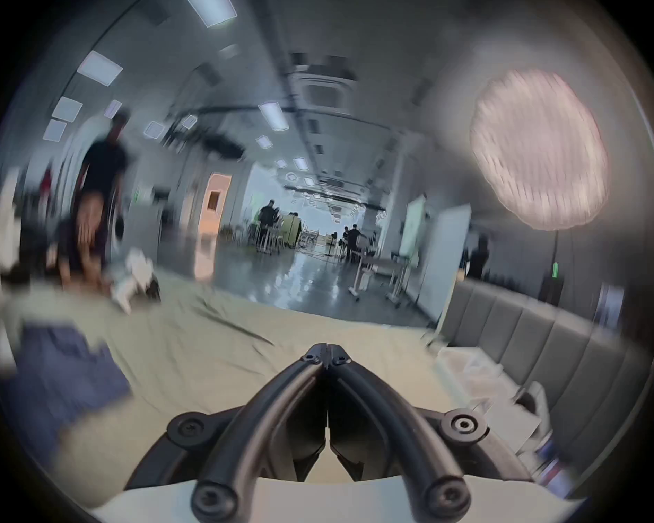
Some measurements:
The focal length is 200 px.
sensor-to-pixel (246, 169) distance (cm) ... 577
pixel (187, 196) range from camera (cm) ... 555
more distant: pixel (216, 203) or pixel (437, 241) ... pixel (216, 203)
